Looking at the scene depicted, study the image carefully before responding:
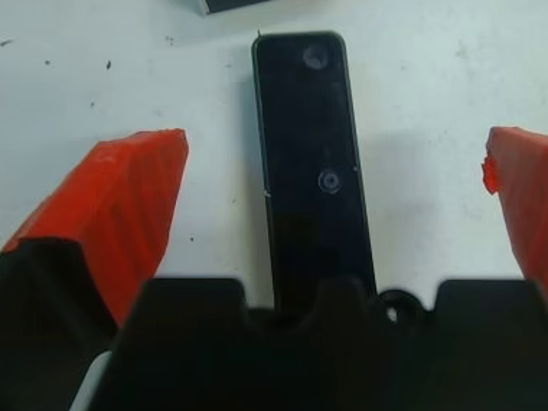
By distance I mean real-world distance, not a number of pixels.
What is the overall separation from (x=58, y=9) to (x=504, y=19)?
0.472 ft

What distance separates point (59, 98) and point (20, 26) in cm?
2.6

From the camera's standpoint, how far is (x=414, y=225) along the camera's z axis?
12.9 centimetres

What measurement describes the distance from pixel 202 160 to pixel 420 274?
0.245 feet

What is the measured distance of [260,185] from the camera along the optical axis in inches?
5.24

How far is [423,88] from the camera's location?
133 millimetres

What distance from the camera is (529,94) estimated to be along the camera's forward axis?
0.430 ft

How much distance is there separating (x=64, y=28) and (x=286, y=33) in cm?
7.0

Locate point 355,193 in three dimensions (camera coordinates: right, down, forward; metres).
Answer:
(0.022, -0.003, 0.117)

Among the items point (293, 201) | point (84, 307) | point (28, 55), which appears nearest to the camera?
point (84, 307)

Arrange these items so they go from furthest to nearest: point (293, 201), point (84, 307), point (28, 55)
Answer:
point (28, 55) → point (293, 201) → point (84, 307)

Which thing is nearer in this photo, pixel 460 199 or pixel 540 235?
pixel 540 235

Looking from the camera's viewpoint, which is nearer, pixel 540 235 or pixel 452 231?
pixel 540 235

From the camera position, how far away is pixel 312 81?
12.0 centimetres

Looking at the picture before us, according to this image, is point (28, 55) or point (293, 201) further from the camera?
point (28, 55)

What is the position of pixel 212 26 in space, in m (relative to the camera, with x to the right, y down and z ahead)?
(-0.019, -0.057, 0.138)

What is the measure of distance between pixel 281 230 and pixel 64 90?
0.080m

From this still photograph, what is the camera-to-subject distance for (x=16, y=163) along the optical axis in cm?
13.6

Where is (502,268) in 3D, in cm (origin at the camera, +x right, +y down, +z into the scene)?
(7.1, 2.0, 12.7)

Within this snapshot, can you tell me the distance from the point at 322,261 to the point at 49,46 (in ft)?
0.345

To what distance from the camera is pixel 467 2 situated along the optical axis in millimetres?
134

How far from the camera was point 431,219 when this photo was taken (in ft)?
0.424

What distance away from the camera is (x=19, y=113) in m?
0.137
